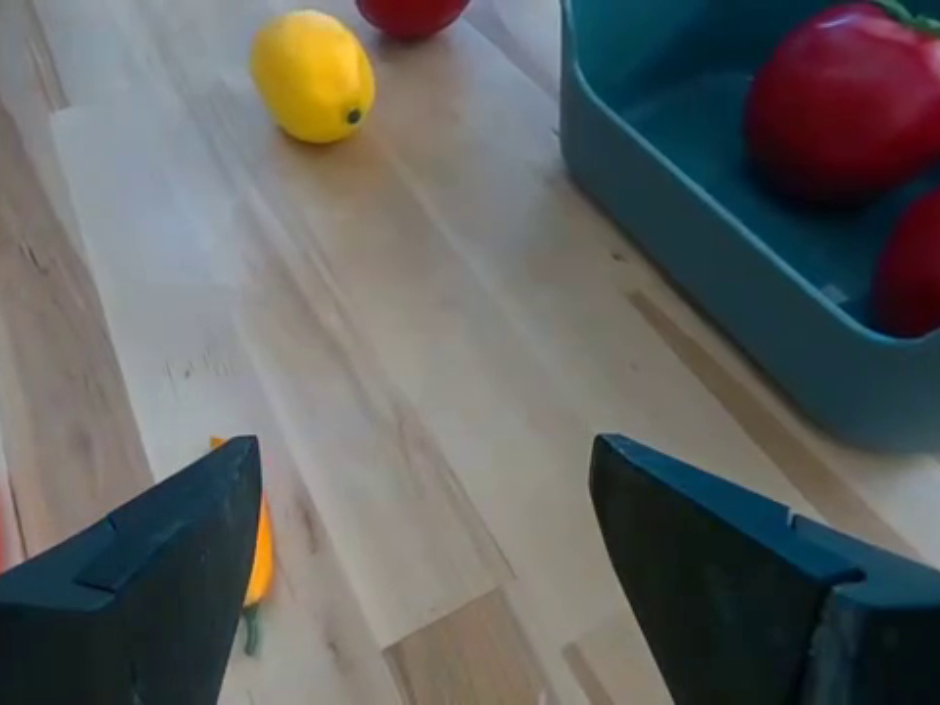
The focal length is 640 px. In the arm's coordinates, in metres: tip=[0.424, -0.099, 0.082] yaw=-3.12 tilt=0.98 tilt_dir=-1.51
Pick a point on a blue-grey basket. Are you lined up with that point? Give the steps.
Blue-grey basket: pixel (680, 196)
Going straight down, the gripper lands at: (433, 598)
Error right in the picture ≈ 0.084 m
Error up in the picture ≈ 0.110 m
Picture right, in the arm's axes = (cos(yaw), sin(yaw)) = (cos(-3.12), sin(-3.12)) = (-1.000, -0.022)
Picture up, in the arm's axes = (-sin(yaw), cos(yaw)) = (0.022, -1.000)
Move = error right × picture right + error up × picture up = 0.084 × (-1.000, -0.022) + 0.110 × (0.022, -1.000) = (-0.082, -0.112) m
Target = tip + move = (0.424, -0.099) + (-0.082, -0.112) = (0.342, -0.211) m
Length of the move = √((-0.082)² + (-0.112)²) = 0.139 m
Lined up (within 0.02 m)? 0.139 ≥ 0.02, so no
